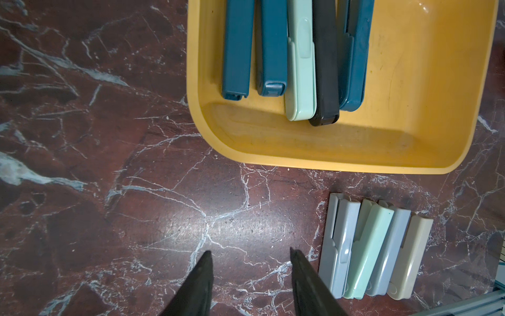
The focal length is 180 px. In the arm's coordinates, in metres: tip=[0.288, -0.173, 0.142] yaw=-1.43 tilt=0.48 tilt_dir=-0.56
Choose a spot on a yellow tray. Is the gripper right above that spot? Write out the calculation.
Yellow tray: pixel (407, 132)
Spot straight below the gripper: (218, 190)
Error right in the picture: about 0.303 m
Error up in the picture: about 0.067 m
Picture right, in the arm's axes = (cos(yaw), sin(yaw)) = (cos(-1.43), sin(-1.43)) = (0.140, -0.990)
Picture up, in the arm's axes = (-sin(yaw), cos(yaw)) = (0.990, 0.140)
Move = error right * picture right + error up * picture up = 0.303 * (0.140, -0.990) + 0.067 * (0.990, 0.140) = (0.109, -0.291) m
Target = tip + move = (0.288, -0.173) + (0.109, -0.291) = (0.397, -0.464) m
Distance to move = sqrt(0.109^2 + (-0.291)^2) = 0.311 m
Lined up (within 0.02 m)? 0.311 >= 0.02, so no
